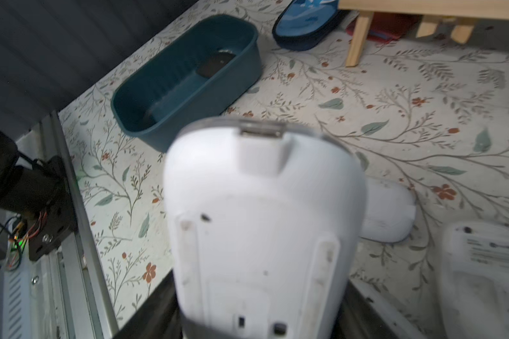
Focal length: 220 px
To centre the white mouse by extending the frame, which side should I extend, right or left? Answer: Right.
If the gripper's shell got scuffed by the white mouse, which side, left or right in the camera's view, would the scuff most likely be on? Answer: Right.
